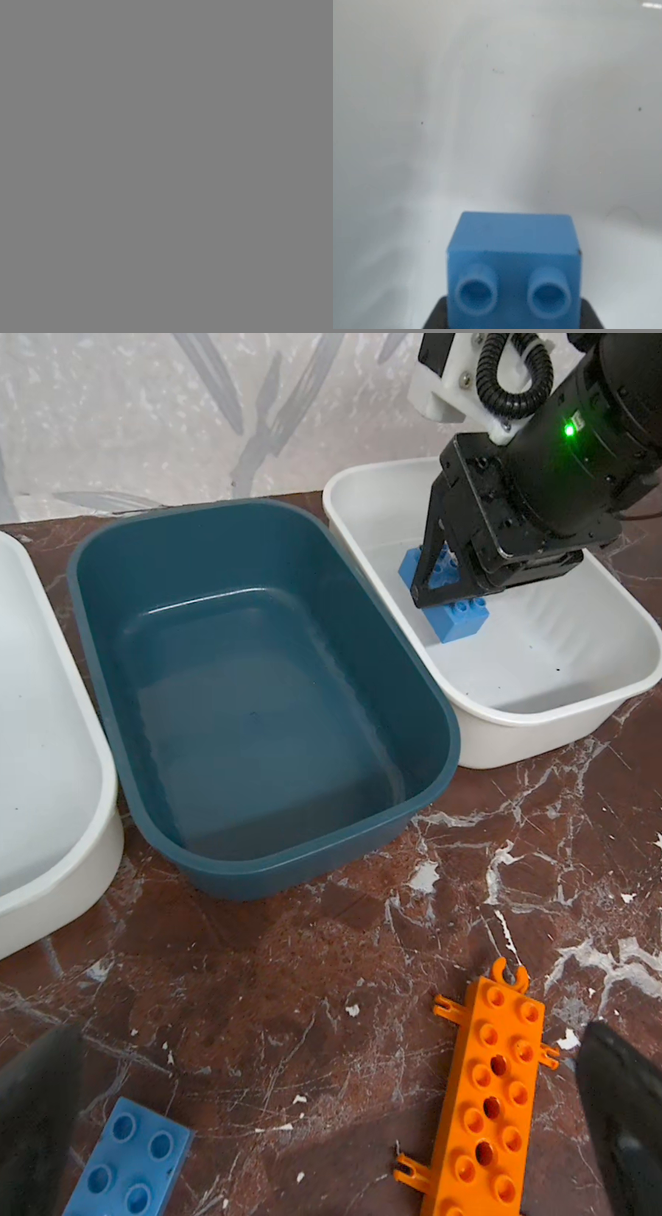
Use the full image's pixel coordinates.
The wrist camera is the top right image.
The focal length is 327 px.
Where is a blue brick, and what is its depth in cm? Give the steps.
Pixel: (511, 285)
Opposite edges: (447, 312), (580, 312)
Size in pixels = 580 - 447 = 133 px
Physical size ≈ 3.1 cm
Depth = focal length * physical size / size in pixels = 327 * 3.1 / 133 = 7.6 cm
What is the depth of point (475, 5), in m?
0.12
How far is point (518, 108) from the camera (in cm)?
12.6
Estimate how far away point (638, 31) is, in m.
0.12
